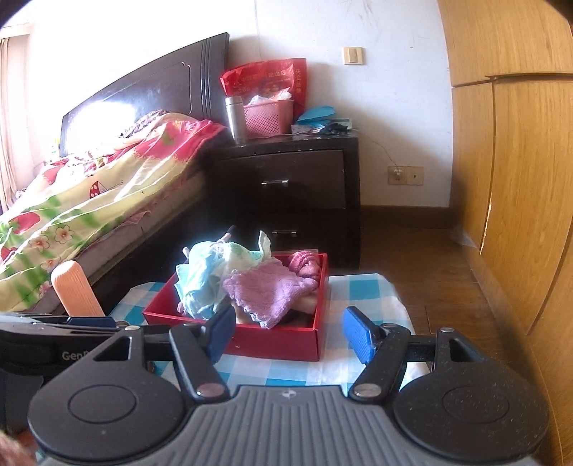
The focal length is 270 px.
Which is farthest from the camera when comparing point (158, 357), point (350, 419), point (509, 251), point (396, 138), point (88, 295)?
point (396, 138)

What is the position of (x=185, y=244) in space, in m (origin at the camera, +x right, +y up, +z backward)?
(-0.342, 0.016, -0.841)

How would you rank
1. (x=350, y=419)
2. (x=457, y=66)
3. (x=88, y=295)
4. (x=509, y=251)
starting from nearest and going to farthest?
(x=350, y=419), (x=88, y=295), (x=509, y=251), (x=457, y=66)

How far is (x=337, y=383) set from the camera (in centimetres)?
32.2

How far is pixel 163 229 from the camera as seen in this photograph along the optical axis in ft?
2.435

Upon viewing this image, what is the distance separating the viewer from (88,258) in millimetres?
479

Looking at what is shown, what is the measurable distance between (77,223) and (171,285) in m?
0.308

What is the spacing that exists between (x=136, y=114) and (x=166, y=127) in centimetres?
46.0

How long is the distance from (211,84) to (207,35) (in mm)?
336

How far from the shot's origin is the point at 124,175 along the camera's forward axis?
76.6 cm

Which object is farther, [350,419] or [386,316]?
[386,316]

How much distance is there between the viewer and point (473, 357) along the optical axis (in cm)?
6.5

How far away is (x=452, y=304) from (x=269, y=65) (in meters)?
1.184

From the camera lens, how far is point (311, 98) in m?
1.066

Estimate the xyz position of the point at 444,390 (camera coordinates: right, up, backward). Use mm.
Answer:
(38, -35, -51)

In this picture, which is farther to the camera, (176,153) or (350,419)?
(176,153)

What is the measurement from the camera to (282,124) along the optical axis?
3.201 ft

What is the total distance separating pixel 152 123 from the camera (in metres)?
1.009

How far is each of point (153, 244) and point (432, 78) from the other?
126.7 cm

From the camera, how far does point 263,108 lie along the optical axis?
0.935 metres

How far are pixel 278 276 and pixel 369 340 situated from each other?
1.080ft

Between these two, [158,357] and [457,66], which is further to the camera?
[457,66]

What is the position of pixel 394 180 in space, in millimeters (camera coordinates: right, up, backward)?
(498, 322, -1162)
